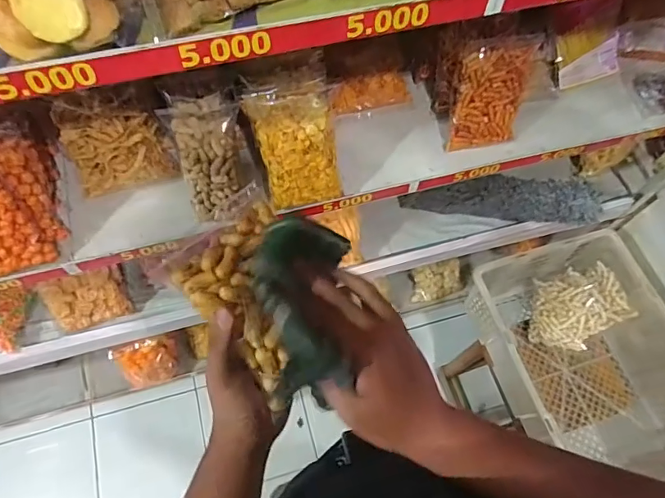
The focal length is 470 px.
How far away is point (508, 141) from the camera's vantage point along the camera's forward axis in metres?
0.72

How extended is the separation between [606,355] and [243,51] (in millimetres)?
1062

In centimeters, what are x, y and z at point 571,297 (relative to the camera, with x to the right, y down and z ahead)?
(51.6, 10.5, 102.3)

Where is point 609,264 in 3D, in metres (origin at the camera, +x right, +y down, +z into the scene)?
(0.609, 0.035, 1.040)

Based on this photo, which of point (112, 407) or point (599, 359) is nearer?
point (599, 359)

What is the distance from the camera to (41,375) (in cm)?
119.6

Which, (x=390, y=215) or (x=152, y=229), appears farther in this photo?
(x=390, y=215)

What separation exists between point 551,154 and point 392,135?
242 mm

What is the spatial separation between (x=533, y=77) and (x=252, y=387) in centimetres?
66.9

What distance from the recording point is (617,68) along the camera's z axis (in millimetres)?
778

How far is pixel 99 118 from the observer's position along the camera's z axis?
1.926 ft

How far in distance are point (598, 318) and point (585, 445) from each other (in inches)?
10.47

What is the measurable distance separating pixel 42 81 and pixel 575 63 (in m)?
0.77

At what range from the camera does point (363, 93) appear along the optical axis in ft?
2.39

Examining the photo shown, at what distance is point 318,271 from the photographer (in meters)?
0.42

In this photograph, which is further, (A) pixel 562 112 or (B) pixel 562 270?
(B) pixel 562 270

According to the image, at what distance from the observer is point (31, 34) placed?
0.34 meters

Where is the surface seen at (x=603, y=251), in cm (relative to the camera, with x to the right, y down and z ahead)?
(60.0, 0.4, 104.9)

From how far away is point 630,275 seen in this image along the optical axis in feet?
3.30

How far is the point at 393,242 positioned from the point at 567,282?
1.427 feet

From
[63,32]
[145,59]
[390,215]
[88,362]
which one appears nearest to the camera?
[63,32]

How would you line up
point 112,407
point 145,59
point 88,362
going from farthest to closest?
point 112,407 → point 88,362 → point 145,59

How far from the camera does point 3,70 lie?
357 millimetres
